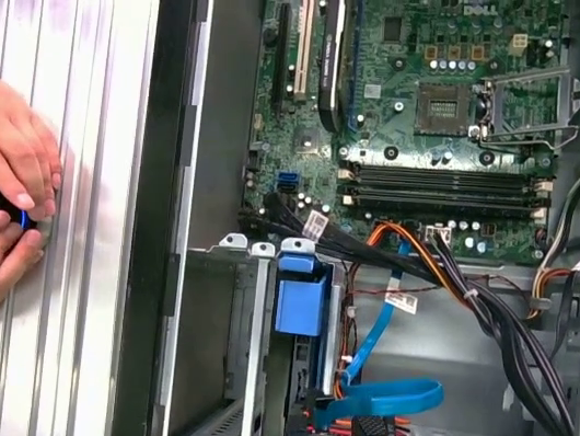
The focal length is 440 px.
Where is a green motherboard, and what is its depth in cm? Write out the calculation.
Location: (407, 112)
Opposite edges: (255, 101), (558, 135)
Apparent size = √((558 − 255)² + (135 − 101)²) = 305 px
Actual size ≈ 24.2 cm
Distance from the camera = focal length × actual size ÷ apparent size = 440 × 24.2 ÷ 305 = 34.9 cm
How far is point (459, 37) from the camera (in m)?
0.352
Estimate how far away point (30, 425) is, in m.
0.416
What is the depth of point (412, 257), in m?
0.306
